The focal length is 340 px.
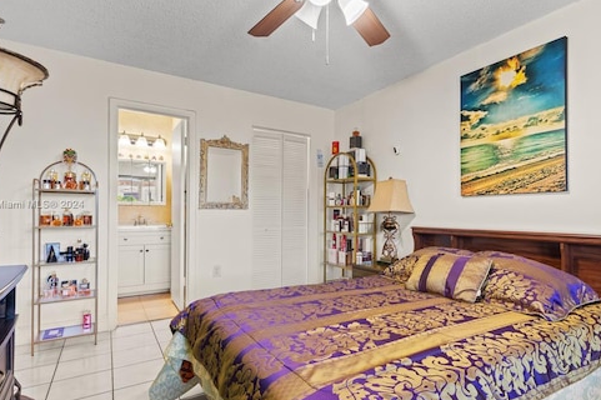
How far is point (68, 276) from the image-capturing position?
3332mm

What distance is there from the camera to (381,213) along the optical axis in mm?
3807

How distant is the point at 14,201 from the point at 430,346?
3.55m

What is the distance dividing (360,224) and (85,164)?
288 centimetres

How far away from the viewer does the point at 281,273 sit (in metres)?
4.41

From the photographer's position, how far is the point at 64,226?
3179 millimetres

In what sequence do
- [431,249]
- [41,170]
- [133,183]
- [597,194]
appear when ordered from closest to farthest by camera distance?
[597,194] → [431,249] → [41,170] → [133,183]

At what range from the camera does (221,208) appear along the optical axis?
13.1ft

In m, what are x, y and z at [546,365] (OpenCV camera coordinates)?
(1.06, 0.71, 1.36)

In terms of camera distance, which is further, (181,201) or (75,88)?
(181,201)

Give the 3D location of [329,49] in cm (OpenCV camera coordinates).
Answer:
(26, -132, 296)

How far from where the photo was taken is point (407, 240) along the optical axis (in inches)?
138

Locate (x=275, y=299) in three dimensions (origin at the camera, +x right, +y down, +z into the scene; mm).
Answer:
(-145, 613, 2079)

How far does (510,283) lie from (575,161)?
1.03 m

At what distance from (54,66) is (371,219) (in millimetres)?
3498

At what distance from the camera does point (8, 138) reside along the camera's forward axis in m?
3.11

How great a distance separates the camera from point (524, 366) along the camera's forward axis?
130cm

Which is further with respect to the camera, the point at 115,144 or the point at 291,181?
the point at 291,181

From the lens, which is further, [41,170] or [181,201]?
[181,201]

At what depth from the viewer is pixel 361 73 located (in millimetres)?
3454

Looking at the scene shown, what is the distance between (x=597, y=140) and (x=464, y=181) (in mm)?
979

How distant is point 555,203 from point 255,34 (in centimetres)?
238

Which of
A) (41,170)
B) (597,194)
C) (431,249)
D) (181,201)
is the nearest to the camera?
(597,194)
